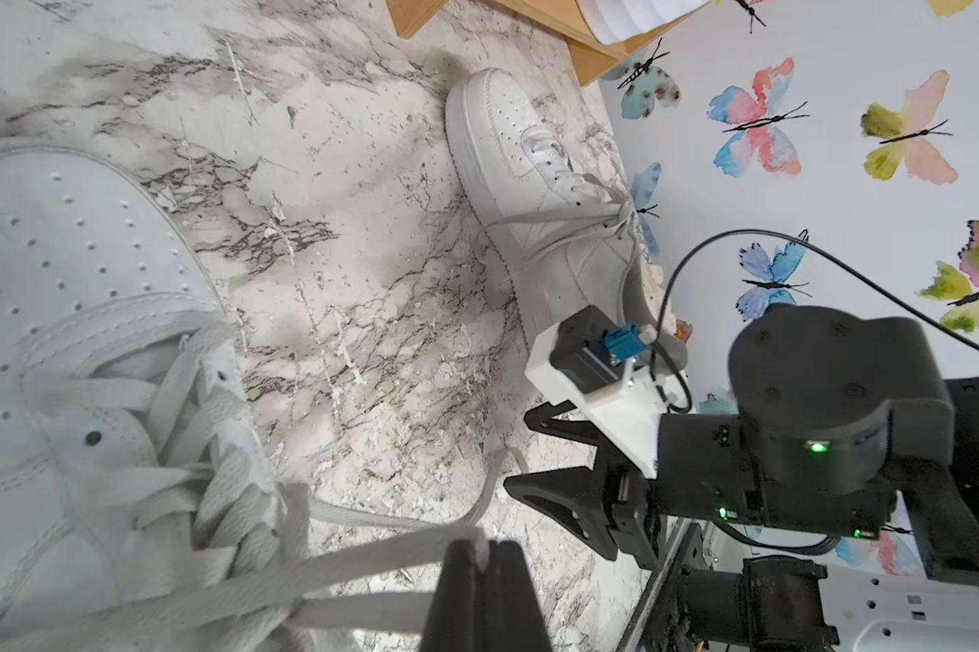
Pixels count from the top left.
If a loop walks image rows from top to bottom, which of the shoe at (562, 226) or the white sneaker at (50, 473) does it hit last?
The white sneaker
Which sideways nudge to the shoe is the risky one with the white sneaker nearby, left or right from the camera's view?
Left
Looking from the camera, where would a wedge on the shoe stop it from drifting sideways into the white sneaker, right or left?
Left
